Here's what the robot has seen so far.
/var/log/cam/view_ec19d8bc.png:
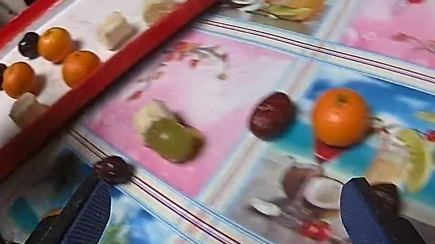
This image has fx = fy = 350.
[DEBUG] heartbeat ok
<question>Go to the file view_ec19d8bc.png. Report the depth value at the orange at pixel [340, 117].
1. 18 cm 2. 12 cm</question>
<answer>1</answer>
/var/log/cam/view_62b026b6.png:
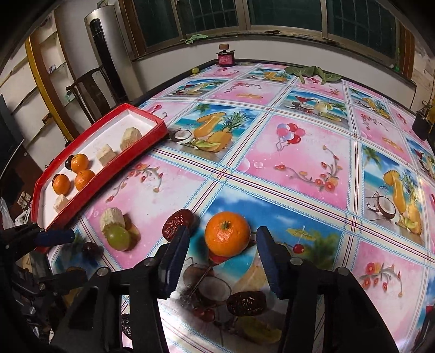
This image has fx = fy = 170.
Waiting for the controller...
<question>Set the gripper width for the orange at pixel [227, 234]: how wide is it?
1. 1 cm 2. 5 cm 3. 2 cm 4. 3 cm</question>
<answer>4</answer>
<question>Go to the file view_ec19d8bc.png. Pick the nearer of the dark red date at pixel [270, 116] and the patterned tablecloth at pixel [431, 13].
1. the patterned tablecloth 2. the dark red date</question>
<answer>2</answer>
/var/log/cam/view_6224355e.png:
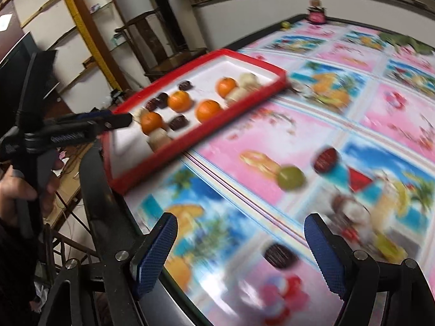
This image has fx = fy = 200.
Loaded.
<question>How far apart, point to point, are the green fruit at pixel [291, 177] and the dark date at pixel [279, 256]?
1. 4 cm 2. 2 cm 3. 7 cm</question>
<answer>3</answer>
